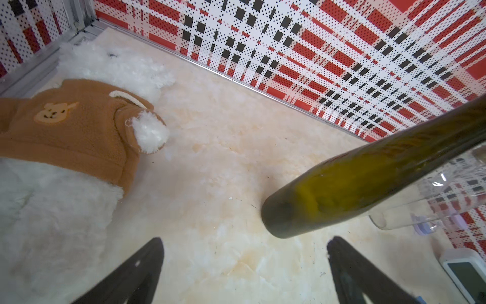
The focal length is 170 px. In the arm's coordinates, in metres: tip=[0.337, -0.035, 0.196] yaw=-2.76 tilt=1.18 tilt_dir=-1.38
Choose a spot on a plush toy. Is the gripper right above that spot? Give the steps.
Plush toy: pixel (65, 126)
Spot straight below the gripper: (187, 275)
Error right in the picture ≈ -0.159 m
Error up in the picture ≈ 0.106 m
Picture right, in the arm's axes = (cos(yaw), sin(yaw)) = (cos(-2.76), sin(-2.76)) = (-0.928, -0.372)
Picture up, in the arm's axes = (-sin(yaw), cos(yaw)) = (0.372, -0.928)
Move = error right · picture right + error up · picture up = -0.159 · (-0.928, -0.372) + 0.106 · (0.372, -0.928) = (0.187, -0.039) m
Goal = tip + move = (0.337, -0.035) + (0.187, -0.039) = (0.524, -0.074) m
Distance to move = √(0.187² + (-0.039)²) = 0.191 m
Lined up (within 0.02 m)? 0.191 ≥ 0.02, so no
